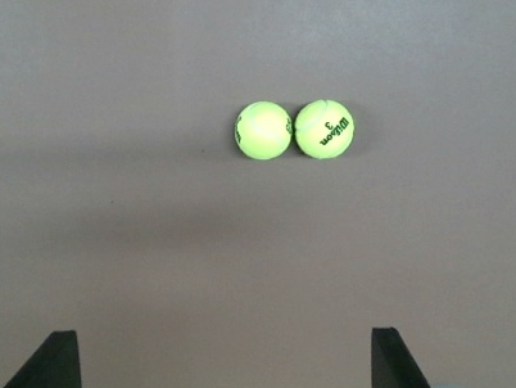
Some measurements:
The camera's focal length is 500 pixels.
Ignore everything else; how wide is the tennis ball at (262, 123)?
It's about 65 mm across.

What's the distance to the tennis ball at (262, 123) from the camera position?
Looks like 558 mm.

